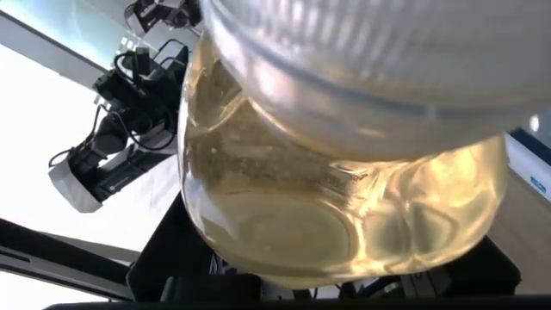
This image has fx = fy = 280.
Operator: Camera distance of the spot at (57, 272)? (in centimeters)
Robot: 32.0 cm
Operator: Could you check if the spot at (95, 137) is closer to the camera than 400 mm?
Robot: no
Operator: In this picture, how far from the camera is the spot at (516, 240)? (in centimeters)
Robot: 30.4 cm
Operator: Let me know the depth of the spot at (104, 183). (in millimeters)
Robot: 670 mm
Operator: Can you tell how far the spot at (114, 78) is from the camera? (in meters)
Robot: 0.558 m
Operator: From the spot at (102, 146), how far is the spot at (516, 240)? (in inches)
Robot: 28.5 in
